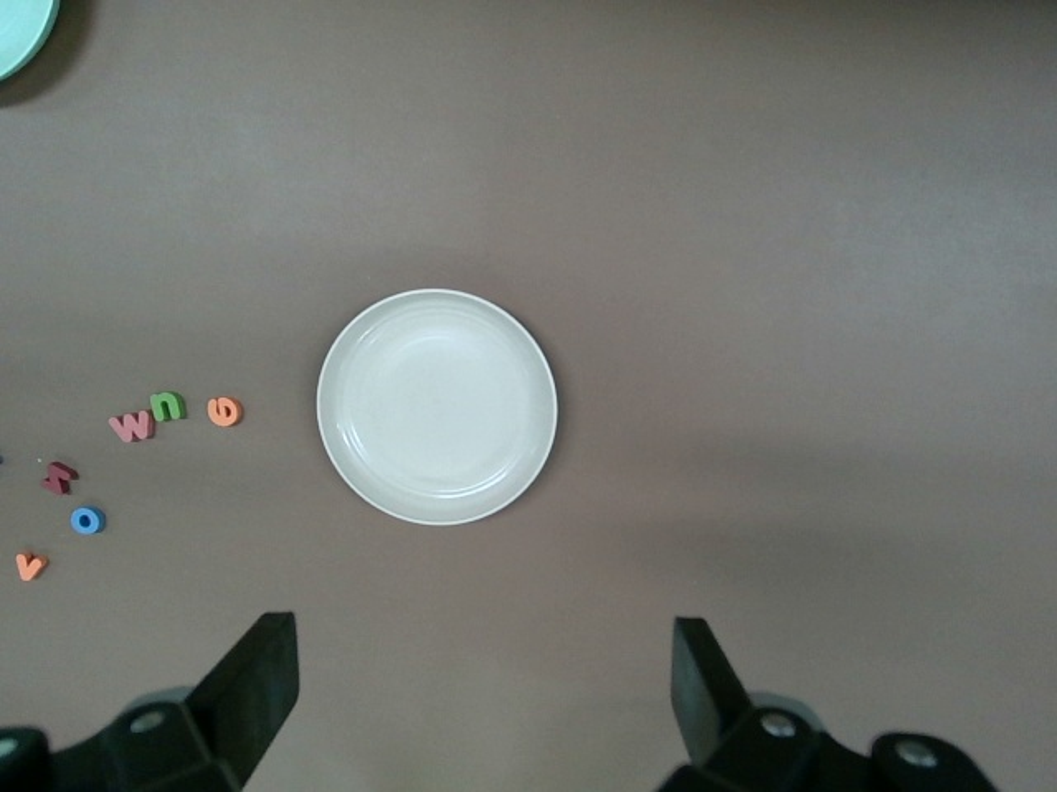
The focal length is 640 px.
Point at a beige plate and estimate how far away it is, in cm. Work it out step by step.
Pixel: (438, 408)
Edge pixels: (316, 407), (557, 407)
Apparent span = 557 - 316 = 241 px
Real span ~ 20.0 cm
Distance from the camera = focal length * real span / apparent span = 640 * 20.0 / 241 = 53.1 cm
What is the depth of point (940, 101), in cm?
50.3
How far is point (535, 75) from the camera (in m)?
0.50
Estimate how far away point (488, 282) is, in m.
0.53
